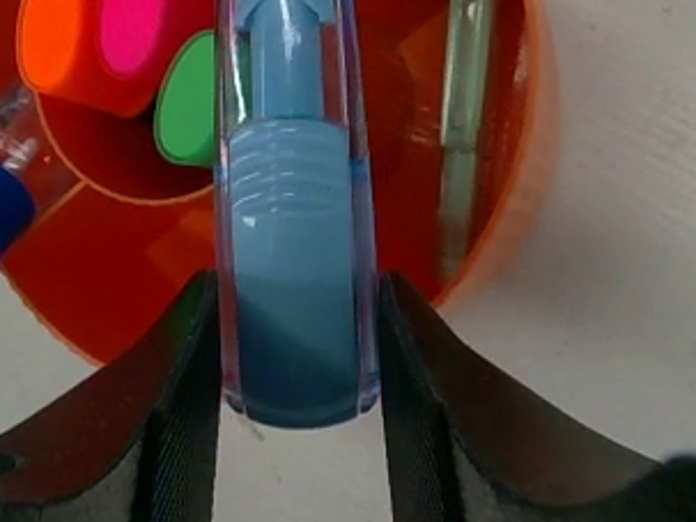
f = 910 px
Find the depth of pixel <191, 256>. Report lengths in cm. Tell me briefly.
The camera sees pixel <191, 256> at a depth of 28.0 centimetres.
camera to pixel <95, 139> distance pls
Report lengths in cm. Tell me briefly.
The depth of pixel <95, 139> is 19.4 centimetres.
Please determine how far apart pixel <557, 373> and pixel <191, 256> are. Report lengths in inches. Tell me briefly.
The real-world distance between pixel <557, 373> and pixel <191, 256> is approximately 4.5 inches.
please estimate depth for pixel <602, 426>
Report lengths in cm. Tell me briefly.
The range from the camera to pixel <602, 426> is 27.2 centimetres.
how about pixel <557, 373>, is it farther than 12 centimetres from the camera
Yes
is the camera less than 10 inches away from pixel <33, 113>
Yes
